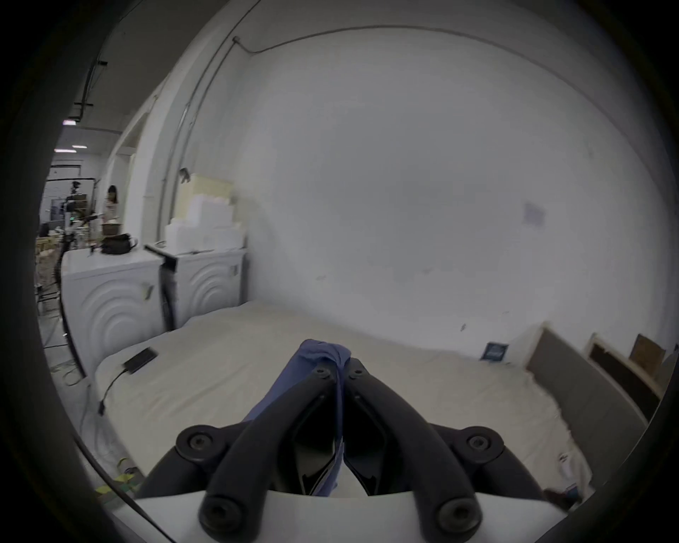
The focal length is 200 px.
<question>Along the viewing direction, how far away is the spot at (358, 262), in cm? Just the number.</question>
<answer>124.0</answer>
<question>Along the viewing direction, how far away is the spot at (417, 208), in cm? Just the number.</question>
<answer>108.7</answer>
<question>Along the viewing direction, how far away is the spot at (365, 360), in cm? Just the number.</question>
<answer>92.0</answer>
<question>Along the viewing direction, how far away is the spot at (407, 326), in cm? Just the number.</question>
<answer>119.0</answer>
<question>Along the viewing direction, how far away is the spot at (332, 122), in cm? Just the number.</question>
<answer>115.3</answer>
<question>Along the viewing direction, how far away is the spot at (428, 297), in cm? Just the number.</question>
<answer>113.1</answer>
